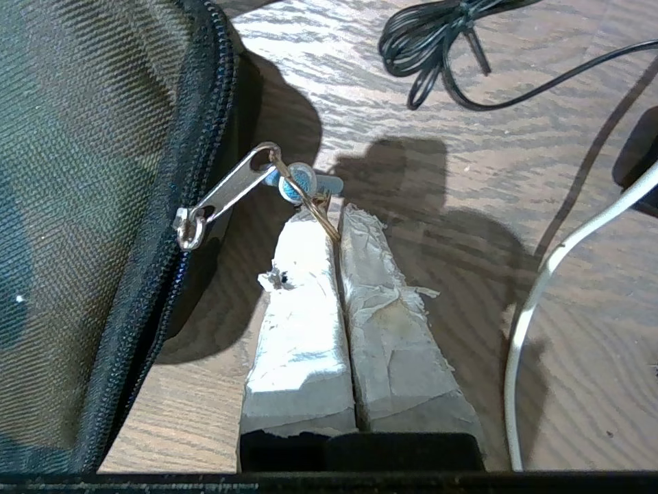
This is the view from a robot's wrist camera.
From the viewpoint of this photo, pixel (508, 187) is 29.5 cm away.
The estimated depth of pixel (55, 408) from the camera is 12.2 cm.
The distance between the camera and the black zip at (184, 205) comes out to 11.7 cm.
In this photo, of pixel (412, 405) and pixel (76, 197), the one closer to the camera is pixel (412, 405).
